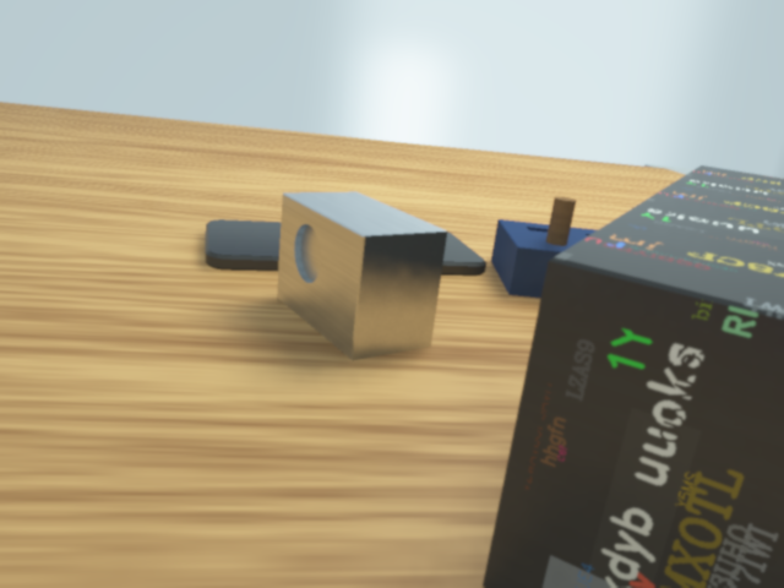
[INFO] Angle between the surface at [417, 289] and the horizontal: 90 degrees
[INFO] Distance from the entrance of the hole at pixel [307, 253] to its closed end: 0.3 cm
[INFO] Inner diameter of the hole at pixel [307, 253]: 2.5 cm
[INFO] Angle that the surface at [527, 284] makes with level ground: 90 degrees
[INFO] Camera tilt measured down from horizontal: 20 degrees
